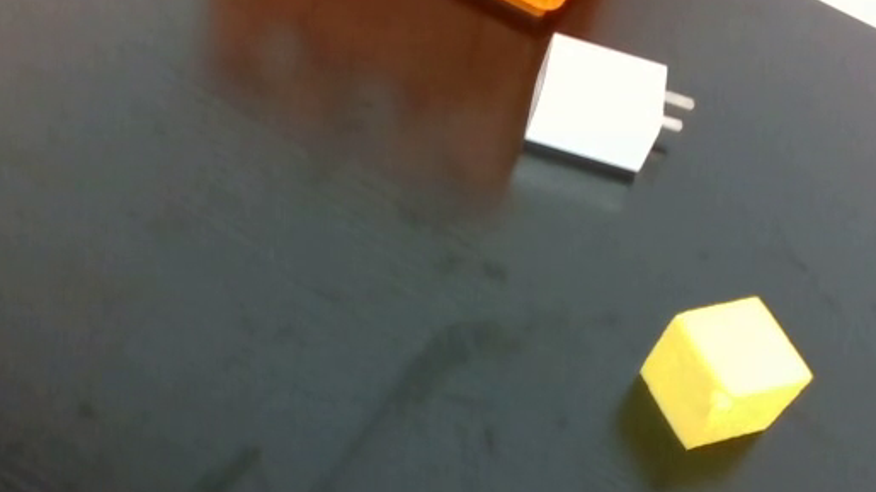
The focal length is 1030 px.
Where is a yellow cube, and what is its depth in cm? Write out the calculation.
Location: (725, 370)
Edges: (662, 411), (782, 331)
Apparent size = √((782 - 662)² + (411 - 331)²) = 144 px
Physical size ≈ 5.0 cm
Depth = focal length × physical size / apparent size = 1030 × 5.0 / 144 = 35.8 cm
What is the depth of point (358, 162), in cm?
42.2
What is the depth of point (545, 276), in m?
0.407
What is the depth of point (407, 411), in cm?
35.5
